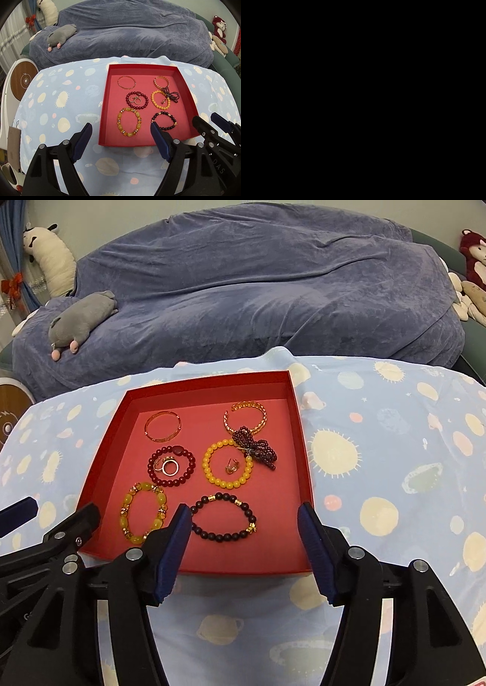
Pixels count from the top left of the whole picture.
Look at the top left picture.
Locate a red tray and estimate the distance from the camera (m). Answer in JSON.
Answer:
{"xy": [104, 105], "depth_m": 0.211}

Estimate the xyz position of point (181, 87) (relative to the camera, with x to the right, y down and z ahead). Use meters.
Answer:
(0.199, -0.035, 0.253)

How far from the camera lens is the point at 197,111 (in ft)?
0.578

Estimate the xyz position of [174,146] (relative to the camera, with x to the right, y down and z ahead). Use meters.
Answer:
(0.049, 0.045, 0.067)

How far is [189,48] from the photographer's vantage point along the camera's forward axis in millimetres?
645

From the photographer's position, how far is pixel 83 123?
229mm

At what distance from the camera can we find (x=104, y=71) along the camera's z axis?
0.342 metres

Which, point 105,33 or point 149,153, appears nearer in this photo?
point 149,153

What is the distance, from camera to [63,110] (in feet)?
0.824

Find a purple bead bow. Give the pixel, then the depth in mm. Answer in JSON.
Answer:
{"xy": [171, 95], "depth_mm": 255}

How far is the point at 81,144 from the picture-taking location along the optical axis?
0.264 ft

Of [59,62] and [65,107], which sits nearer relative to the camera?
[65,107]

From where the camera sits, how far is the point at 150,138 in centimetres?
20.0

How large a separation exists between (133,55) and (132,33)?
8.32 inches

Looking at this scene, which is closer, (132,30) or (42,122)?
(42,122)

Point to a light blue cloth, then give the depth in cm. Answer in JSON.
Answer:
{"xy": [60, 98], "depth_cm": 27.9}

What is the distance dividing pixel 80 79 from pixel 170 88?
0.325m

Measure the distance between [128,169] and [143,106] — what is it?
0.168 metres

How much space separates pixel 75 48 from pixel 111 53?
35.6 cm

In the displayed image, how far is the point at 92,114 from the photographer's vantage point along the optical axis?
24.4cm

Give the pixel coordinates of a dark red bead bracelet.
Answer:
(137, 100)

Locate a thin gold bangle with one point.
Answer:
(126, 82)

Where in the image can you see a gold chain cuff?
[161, 82]
